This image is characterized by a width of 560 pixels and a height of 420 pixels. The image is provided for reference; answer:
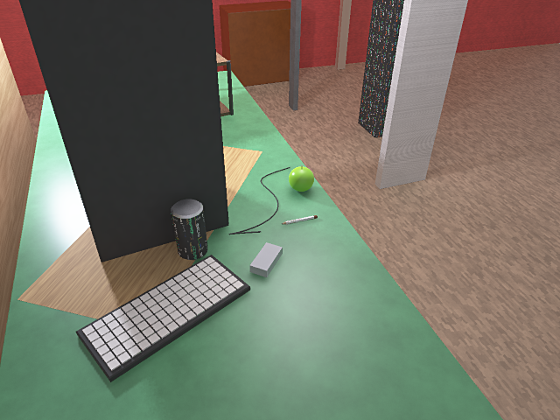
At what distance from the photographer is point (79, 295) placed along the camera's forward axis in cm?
88.8

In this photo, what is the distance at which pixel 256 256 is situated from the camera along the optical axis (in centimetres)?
95.3

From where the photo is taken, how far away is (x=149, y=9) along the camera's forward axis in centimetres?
73.7

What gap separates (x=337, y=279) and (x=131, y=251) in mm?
452

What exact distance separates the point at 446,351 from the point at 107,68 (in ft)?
2.511

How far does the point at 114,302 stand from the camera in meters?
0.874

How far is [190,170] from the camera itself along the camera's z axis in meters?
0.939

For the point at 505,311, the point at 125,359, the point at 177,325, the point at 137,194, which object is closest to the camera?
the point at 125,359

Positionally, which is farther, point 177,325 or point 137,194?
point 137,194

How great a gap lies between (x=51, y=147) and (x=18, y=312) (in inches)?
26.82

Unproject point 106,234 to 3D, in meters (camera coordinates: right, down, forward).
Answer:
(-0.362, 0.050, 0.931)

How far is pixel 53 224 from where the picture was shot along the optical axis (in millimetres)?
1069

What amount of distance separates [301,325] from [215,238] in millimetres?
312

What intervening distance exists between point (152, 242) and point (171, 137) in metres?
0.255

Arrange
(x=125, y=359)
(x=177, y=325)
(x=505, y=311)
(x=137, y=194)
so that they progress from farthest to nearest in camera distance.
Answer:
(x=505, y=311), (x=137, y=194), (x=177, y=325), (x=125, y=359)

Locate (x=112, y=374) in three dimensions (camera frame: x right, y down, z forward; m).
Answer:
(-0.275, 0.269, 0.732)

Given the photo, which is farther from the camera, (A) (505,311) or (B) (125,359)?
(A) (505,311)

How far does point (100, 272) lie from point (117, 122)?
32.6 centimetres

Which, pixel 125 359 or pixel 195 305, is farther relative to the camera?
pixel 195 305

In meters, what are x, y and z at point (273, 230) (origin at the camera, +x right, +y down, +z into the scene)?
(-0.016, 0.049, 1.057)

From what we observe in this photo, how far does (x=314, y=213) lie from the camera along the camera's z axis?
1.114 meters

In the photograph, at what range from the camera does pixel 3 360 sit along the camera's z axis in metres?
0.767

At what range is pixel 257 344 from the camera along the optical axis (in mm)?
798
